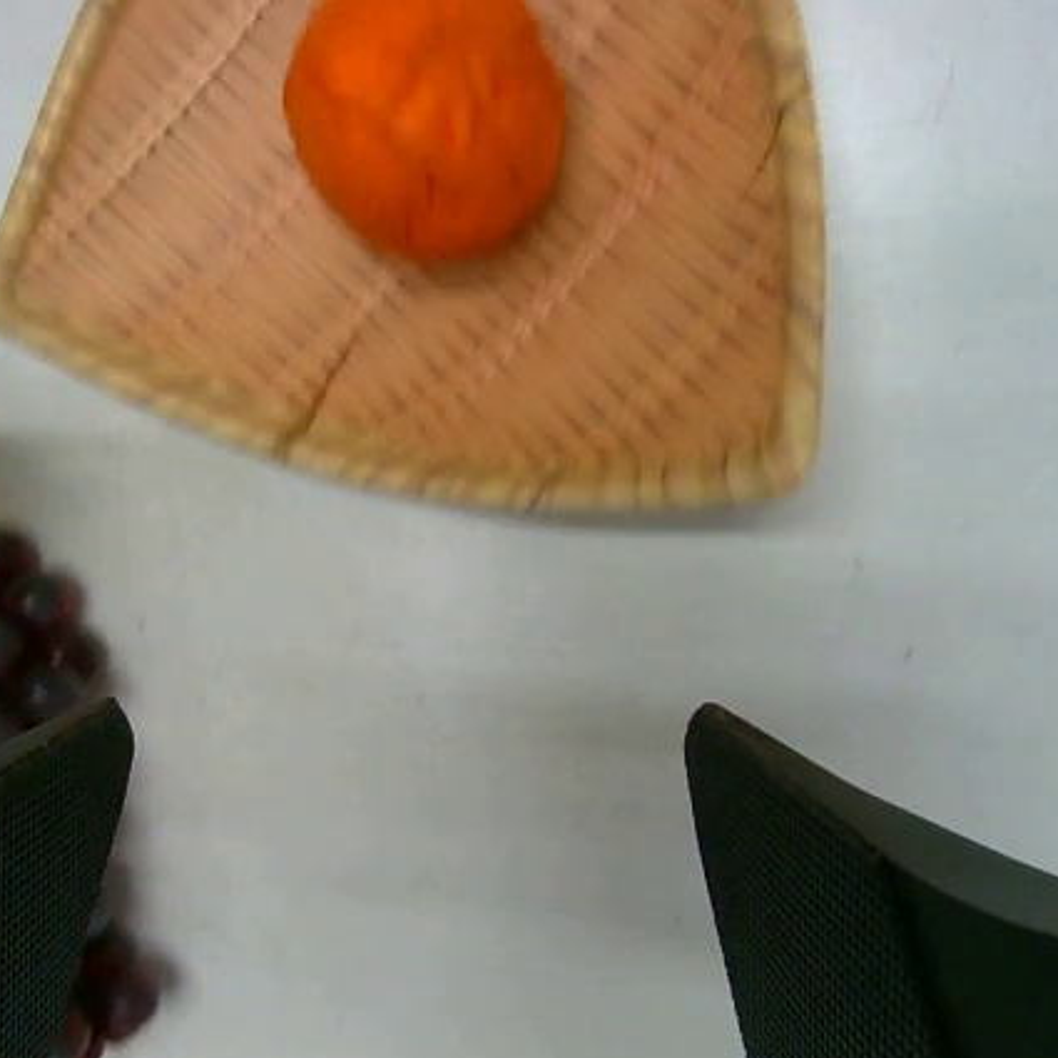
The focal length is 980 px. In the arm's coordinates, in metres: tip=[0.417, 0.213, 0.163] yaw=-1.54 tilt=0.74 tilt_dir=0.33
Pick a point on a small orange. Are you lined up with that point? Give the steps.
Small orange: at (426, 105)
Going straight down, the gripper lands at: (555, 580)
Error right in the image ≈ -0.022 m
Error up in the image ≈ 0.113 m
Image right, in the arm's axes = (cos(yaw), sin(yaw)) = (cos(-1.54), sin(-1.54)) = (0.031, -1.000)
Image up, in the arm's axes = (-sin(yaw), cos(yaw)) = (1.000, 0.031)
Move = error right × image right + error up × image up = -0.022 × (0.031, -1.000) + 0.113 × (1.000, 0.031) = (0.112, 0.026) m
New position = tip + move = (0.417, 0.213) + (0.112, 0.026) = (0.529, 0.239) m
Distance to move = √(0.112² + 0.026²) = 0.115 m
Lined up (within 0.02 m)? 0.115 ≥ 0.02, so no
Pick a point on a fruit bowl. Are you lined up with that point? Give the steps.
Fruit bowl: at (626, 362)
Going straight down, the gripper lands at: (555, 580)
Error right in the image ≈ 0.021 m
Error up in the image ≈ 0.060 m
Image right, in the arm's axes = (cos(yaw), sin(yaw)) = (cos(-1.54), sin(-1.54)) = (0.031, -1.000)
Image up, in the arm's axes = (-sin(yaw), cos(yaw)) = (1.000, 0.031)
Move = error right × image right + error up × image up = 0.021 × (0.031, -1.000) + 0.060 × (1.000, 0.031) = (0.061, -0.019) m
New position = tip + move = (0.417, 0.213) + (0.061, -0.019) = (0.478, 0.194) m
Distance to move = √(0.061² + (-0.019)²) = 0.064 m
Lined up (within 0.02 m)? 0.064 ≥ 0.02, so no
